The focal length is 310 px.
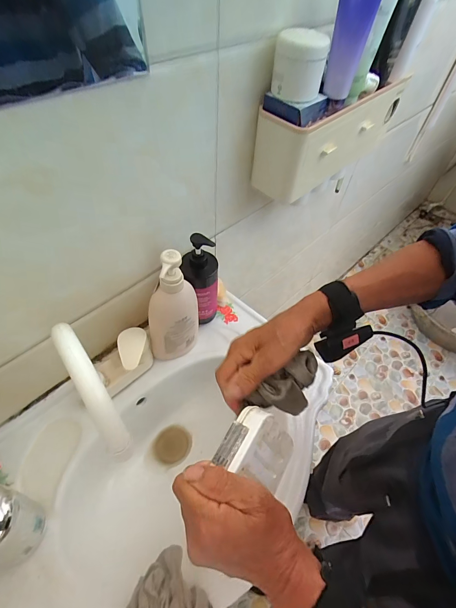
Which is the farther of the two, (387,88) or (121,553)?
(387,88)

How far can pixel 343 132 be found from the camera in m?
0.542

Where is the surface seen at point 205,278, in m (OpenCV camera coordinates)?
(-0.038, -0.042, 0.511)

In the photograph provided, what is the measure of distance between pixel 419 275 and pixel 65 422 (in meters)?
0.587

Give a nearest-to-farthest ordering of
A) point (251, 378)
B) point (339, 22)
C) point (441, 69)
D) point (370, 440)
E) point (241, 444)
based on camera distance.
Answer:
1. point (241, 444)
2. point (251, 378)
3. point (339, 22)
4. point (370, 440)
5. point (441, 69)

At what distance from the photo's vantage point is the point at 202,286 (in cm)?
52.2

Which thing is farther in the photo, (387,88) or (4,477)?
(387,88)

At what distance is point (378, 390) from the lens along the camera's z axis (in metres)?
1.427

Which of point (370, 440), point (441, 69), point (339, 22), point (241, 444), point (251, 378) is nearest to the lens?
point (241, 444)

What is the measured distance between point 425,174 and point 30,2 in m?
2.168

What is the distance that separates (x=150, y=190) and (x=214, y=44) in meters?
0.199

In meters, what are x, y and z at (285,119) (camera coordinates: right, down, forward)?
(0.087, -0.278, 0.462)

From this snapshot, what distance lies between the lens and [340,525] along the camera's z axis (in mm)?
1046

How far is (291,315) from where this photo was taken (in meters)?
0.342

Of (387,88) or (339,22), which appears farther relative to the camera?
(387,88)

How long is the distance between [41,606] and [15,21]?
1016 mm

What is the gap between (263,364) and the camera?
32.8cm

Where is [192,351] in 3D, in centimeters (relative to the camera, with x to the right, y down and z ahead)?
(-7.0, 9.4, 60.4)

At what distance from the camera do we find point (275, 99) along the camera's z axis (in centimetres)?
46.1

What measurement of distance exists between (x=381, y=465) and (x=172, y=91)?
59.6 cm

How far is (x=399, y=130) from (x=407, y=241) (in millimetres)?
1209

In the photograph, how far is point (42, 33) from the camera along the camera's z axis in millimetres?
646

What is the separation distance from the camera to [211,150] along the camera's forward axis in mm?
510
